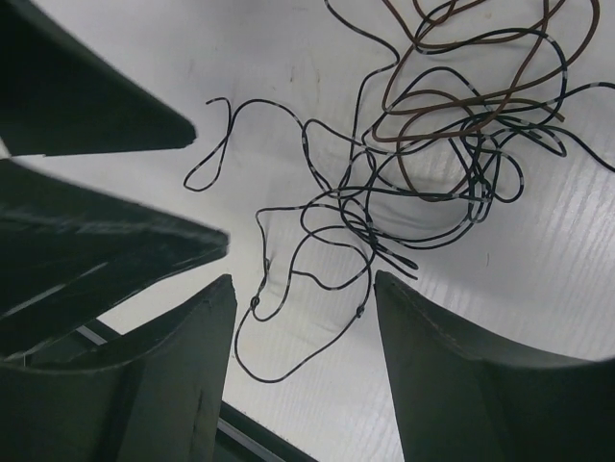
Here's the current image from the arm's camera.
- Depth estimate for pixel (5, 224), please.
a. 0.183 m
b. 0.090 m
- b.
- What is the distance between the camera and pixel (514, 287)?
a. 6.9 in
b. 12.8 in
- a.
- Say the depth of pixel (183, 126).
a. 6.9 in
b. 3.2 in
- a.
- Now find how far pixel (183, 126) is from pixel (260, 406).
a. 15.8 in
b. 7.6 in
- b.
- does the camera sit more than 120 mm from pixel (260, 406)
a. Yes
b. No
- a.
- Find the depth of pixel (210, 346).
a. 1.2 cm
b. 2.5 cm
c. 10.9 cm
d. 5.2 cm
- c.
